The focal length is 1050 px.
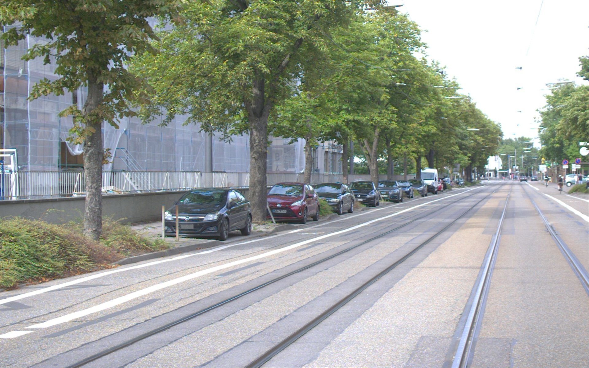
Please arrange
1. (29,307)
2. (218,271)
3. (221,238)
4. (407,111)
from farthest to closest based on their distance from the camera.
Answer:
(407,111)
(221,238)
(218,271)
(29,307)

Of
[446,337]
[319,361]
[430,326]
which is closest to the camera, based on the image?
[319,361]

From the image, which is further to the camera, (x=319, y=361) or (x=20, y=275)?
(x=20, y=275)

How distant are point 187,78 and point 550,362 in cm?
2302

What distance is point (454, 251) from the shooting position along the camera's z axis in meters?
21.2

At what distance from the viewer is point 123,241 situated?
71.3ft

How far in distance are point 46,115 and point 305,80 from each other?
39.8 ft

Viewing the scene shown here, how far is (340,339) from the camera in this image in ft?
32.4

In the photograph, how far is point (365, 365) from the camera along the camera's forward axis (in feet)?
27.7

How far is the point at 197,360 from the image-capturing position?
8857mm

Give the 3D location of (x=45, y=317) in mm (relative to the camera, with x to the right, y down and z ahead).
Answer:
(-2902, 1599, 12350)

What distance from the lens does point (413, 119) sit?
243 ft

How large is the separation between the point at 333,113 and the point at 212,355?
37.6 meters

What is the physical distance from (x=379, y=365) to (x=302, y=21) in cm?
2703

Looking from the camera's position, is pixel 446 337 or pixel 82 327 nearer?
pixel 446 337

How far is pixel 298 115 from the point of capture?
42.6 m

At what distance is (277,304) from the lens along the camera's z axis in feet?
41.5

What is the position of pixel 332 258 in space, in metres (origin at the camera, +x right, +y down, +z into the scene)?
(0.76, 1.49, 20.23)

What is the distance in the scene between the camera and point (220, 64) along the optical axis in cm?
3018

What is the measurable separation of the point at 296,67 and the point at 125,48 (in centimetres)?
1380

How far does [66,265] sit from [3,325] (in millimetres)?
5953

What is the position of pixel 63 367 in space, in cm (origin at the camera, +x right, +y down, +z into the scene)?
(-188, 153, 860)

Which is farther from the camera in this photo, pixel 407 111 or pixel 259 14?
pixel 407 111
